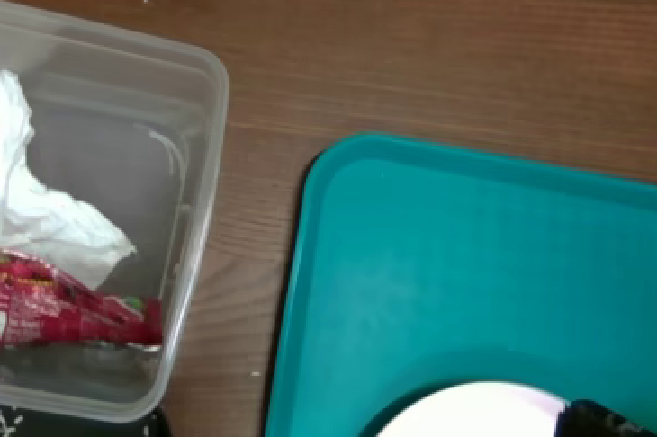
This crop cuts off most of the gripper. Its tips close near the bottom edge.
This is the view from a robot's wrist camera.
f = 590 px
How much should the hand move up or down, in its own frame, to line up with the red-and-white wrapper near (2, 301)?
11.5 cm down
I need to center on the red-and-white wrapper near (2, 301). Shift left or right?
left
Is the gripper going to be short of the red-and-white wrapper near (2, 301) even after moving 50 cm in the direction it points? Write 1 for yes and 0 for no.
0
